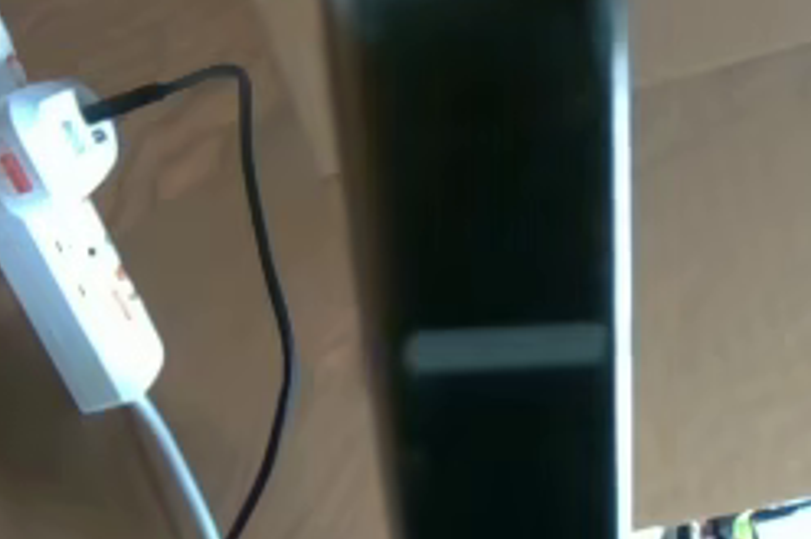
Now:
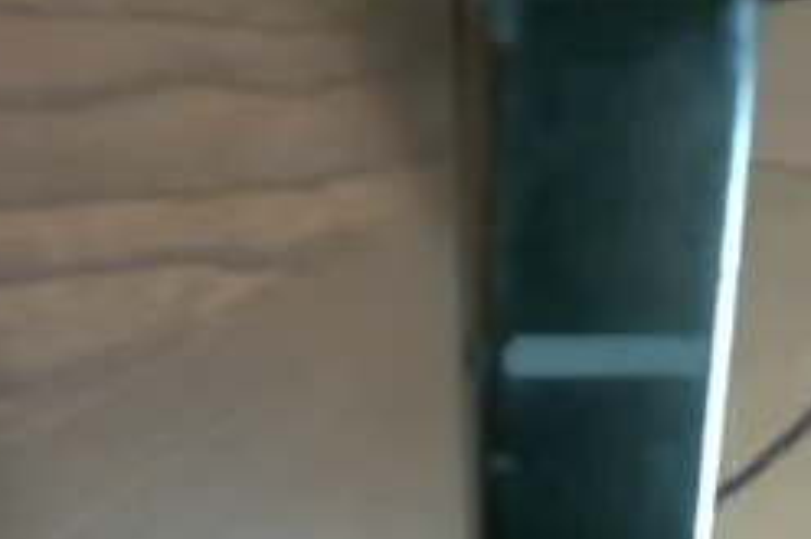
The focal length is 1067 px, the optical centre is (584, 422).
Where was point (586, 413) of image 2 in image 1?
moved
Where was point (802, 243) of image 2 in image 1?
hidden
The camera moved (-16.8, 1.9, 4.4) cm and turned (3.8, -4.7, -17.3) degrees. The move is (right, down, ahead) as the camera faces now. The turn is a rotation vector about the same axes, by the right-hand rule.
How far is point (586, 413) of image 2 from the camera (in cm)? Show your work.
Match in image 1: it moved, so can't triangulate
Estimated depth ~ 5.5 cm
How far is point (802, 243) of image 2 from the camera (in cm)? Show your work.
Match in image 1: hidden, so can't triangulate
Estimated depth ~ 87.5 cm
